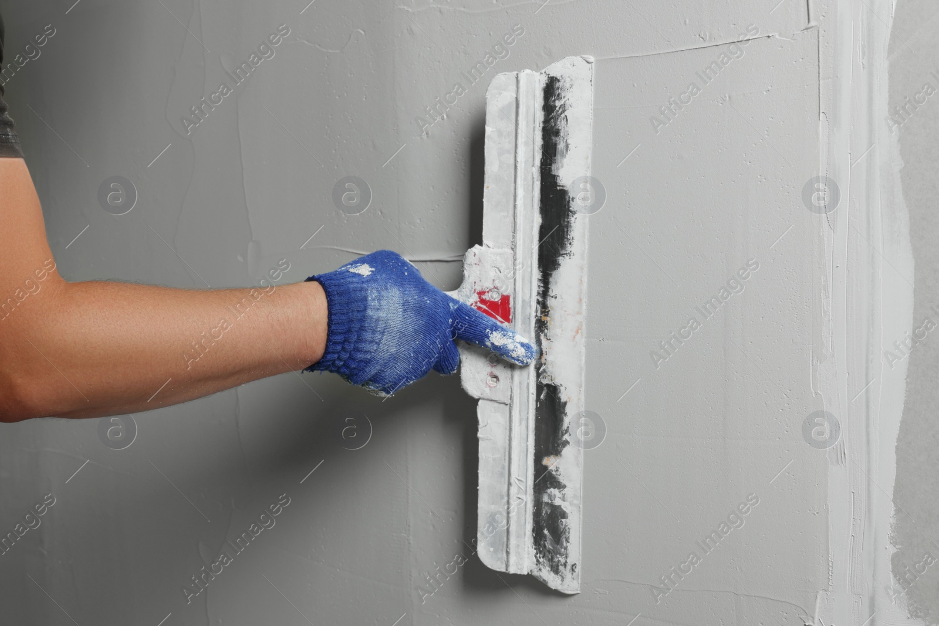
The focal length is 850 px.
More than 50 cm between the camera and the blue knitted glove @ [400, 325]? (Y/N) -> Y
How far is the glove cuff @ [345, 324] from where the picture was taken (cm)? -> ~68 cm
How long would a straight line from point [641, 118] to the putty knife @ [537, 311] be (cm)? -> ~19 cm
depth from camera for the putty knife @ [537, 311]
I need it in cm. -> ~75 cm
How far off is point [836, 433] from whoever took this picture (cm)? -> ~69 cm
